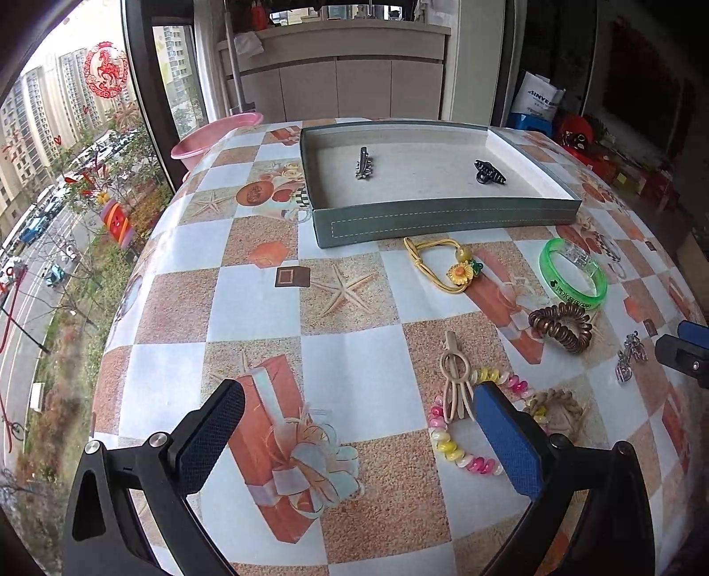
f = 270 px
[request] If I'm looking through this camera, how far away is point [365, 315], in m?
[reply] around 0.173 metres
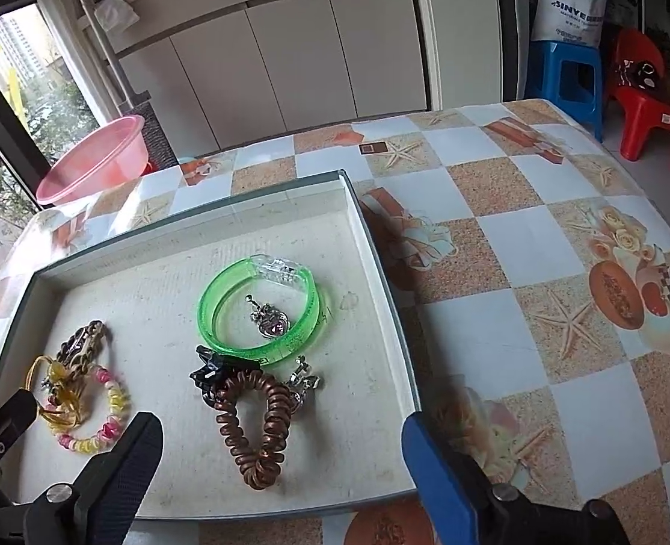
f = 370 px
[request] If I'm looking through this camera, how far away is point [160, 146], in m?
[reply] around 1.184 metres
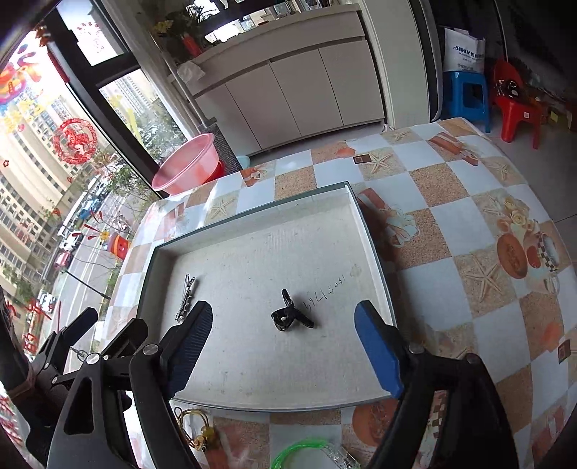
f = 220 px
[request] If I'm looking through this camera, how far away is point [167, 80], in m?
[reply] around 0.927 metres
